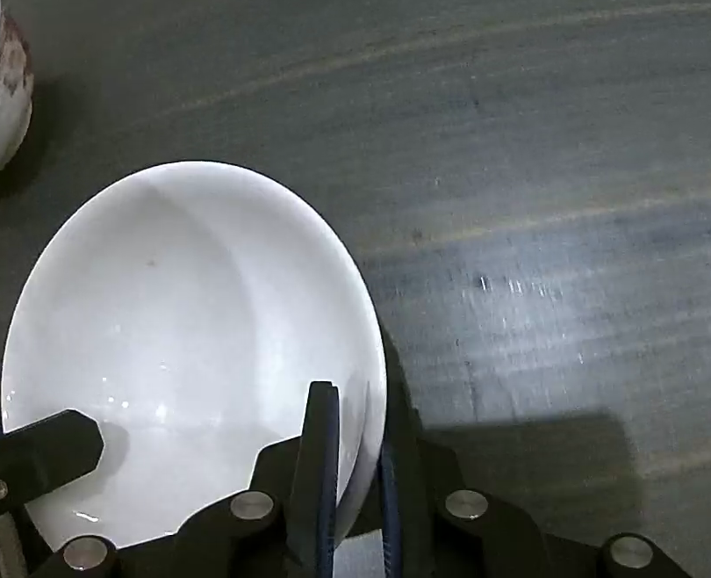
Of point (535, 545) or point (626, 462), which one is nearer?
point (535, 545)

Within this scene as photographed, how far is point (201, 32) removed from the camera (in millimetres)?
189

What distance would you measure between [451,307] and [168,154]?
0.112 m

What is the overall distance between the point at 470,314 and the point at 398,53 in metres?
0.087

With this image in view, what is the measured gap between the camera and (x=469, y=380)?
0.134 meters

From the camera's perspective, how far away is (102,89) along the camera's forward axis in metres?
0.199

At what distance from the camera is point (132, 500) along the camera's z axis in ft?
0.446

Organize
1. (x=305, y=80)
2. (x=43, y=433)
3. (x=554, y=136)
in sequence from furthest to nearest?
(x=305, y=80) → (x=554, y=136) → (x=43, y=433)

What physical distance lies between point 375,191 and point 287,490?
94 millimetres

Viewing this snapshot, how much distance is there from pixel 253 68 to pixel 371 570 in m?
0.164

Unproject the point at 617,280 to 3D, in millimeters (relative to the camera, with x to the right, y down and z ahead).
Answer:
(68, -2, 129)

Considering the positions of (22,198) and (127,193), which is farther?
(22,198)

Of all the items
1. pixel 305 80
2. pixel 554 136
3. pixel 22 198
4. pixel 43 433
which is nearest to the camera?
pixel 43 433

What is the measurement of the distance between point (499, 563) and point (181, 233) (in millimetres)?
107

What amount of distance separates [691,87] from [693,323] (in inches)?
2.84

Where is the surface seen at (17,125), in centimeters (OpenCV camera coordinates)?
(-14.7, -6.9, 19.3)

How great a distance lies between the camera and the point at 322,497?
8.0 centimetres

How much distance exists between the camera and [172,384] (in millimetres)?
147

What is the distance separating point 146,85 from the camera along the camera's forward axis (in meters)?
0.191

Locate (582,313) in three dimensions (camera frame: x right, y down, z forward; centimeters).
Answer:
(5.8, 0.7, 13.0)

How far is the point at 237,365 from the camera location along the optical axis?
14.4 cm

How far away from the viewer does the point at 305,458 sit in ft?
0.287
